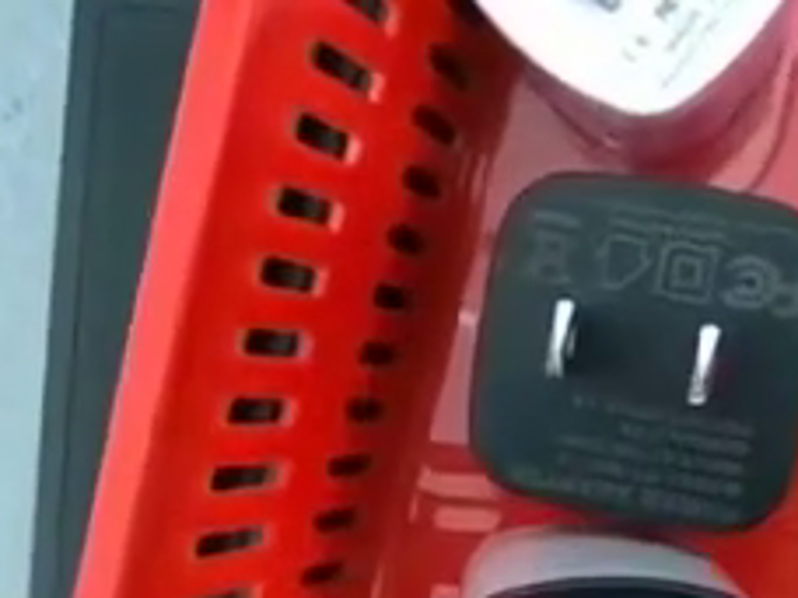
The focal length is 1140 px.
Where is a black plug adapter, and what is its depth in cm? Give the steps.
Pixel: (652, 319)
Opposite edges: (626, 518), (674, 182)
Size in pixels = sqrt((674 - 626)^2 + (518 - 182)^2) = 339 px
Physical size: about 3.1 cm
Distance = focal length * physical size / size in pixels = 1140 * 3.1 / 339 = 10.4 cm
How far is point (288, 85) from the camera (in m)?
0.10
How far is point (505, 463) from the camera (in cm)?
10.7
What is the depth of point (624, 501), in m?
0.10
